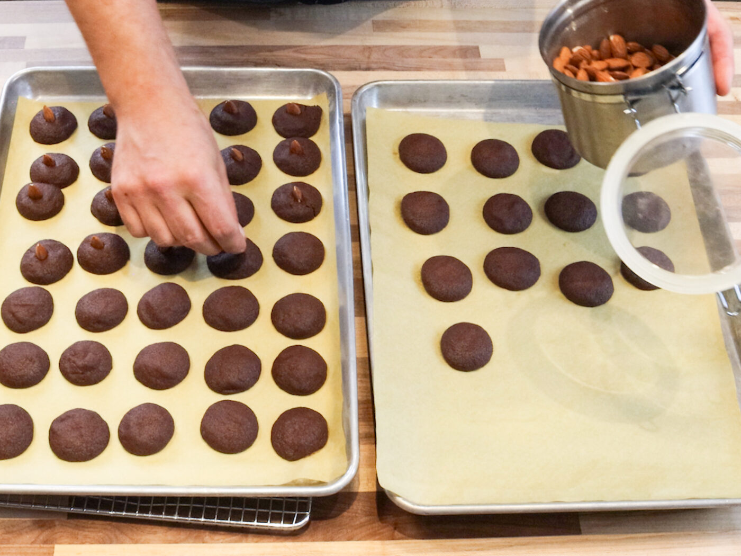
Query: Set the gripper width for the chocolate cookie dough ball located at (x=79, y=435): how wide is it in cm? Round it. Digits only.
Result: 5
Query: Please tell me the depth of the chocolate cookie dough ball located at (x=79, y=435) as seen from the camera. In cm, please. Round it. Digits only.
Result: 86
